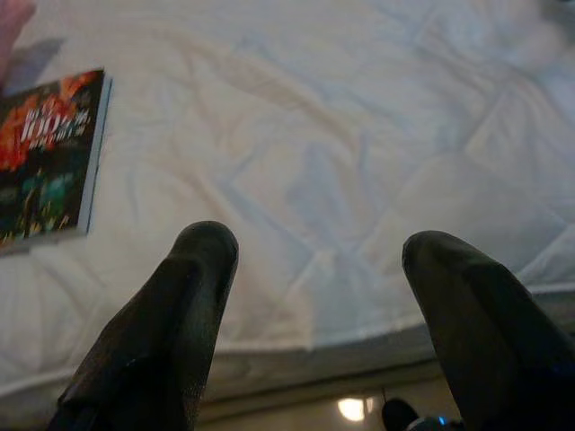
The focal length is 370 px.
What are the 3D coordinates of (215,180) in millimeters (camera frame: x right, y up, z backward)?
(-63, 31, -310)

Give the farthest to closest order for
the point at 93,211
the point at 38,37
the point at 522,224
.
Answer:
the point at 38,37 > the point at 93,211 > the point at 522,224

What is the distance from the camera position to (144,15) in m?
0.457

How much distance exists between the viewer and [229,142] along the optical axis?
32.5 cm

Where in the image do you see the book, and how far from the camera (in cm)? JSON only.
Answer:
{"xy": [44, 152], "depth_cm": 36.0}

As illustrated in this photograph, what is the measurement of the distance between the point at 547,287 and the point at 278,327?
20.5 cm

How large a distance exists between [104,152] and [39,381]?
20.8cm

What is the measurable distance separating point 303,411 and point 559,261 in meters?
0.739

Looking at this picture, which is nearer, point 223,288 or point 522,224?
point 223,288

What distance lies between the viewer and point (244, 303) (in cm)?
27.1

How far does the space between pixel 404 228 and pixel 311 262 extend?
2.89 inches

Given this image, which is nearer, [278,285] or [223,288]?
[223,288]

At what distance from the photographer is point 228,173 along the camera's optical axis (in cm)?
31.0

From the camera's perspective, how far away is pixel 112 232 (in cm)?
31.0

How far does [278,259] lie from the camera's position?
0.275 metres

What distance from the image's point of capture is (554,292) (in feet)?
0.920

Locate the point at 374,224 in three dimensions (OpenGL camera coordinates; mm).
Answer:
(62, -5, -274)

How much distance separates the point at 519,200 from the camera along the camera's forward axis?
266mm
